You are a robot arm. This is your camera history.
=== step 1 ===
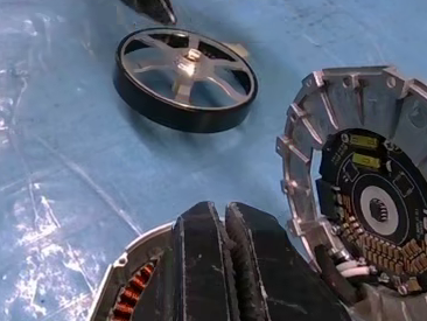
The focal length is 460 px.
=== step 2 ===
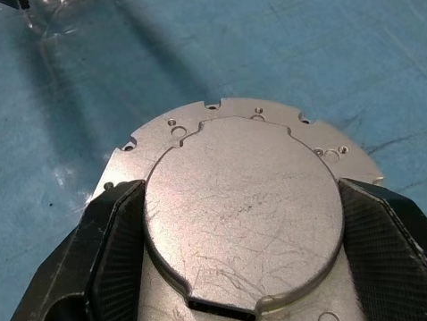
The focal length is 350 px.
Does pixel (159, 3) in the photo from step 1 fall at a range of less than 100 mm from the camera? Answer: no
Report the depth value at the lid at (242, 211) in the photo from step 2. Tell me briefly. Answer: 93 mm or so.
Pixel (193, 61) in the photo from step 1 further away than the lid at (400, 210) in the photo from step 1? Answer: yes
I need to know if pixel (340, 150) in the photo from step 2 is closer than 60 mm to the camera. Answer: no
